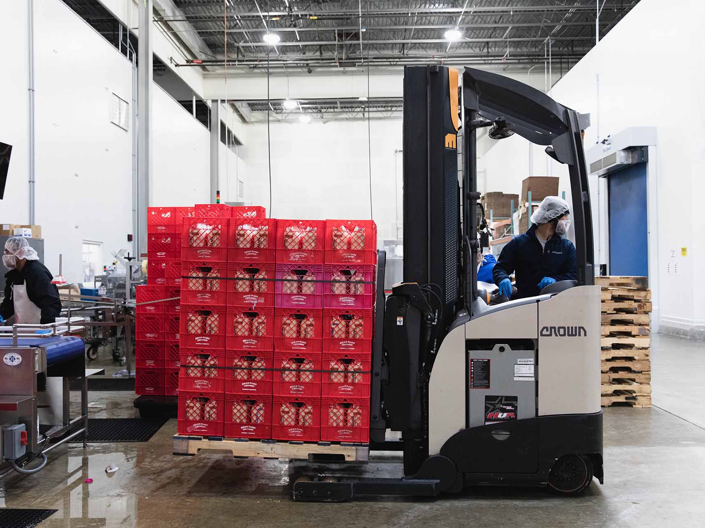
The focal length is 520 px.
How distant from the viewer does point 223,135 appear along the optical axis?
23.6 m

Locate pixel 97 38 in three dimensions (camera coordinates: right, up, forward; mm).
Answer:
(-6511, 5776, 13215)

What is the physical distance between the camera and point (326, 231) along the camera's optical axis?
3.94 meters

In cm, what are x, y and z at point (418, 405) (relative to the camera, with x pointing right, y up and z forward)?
(49, -105, 388)

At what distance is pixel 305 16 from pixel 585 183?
15.3m

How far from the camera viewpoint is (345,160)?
22.6m

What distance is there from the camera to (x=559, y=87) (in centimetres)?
1831

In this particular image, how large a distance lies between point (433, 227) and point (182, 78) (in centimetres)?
1766

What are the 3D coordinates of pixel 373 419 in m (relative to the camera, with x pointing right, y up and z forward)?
(0.16, -1.17, 3.92)

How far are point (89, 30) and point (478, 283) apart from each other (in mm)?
12674

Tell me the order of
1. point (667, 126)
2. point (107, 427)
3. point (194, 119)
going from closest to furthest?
point (107, 427), point (667, 126), point (194, 119)

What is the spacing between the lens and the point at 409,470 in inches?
155

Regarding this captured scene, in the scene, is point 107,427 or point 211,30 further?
point 211,30

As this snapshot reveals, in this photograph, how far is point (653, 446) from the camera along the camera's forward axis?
5079mm

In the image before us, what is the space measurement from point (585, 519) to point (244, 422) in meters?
2.48

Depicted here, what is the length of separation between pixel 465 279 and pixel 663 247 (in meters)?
10.4

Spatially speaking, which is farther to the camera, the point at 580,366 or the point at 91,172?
the point at 91,172

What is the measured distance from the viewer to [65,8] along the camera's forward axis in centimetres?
1172

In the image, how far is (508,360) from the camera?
149 inches

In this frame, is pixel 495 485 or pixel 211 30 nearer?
pixel 495 485

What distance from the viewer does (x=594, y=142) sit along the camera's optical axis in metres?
15.3

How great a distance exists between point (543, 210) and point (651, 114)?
1013cm

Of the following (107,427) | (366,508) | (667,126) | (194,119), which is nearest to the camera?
(366,508)
